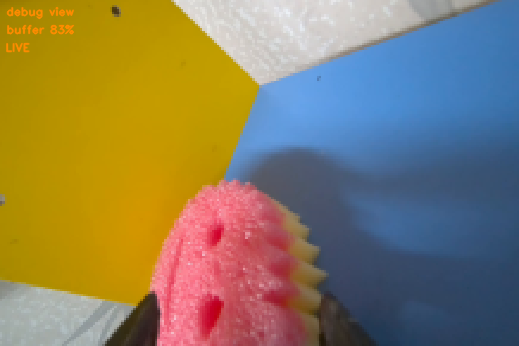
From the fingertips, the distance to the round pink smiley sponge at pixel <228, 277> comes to 1.4 cm.
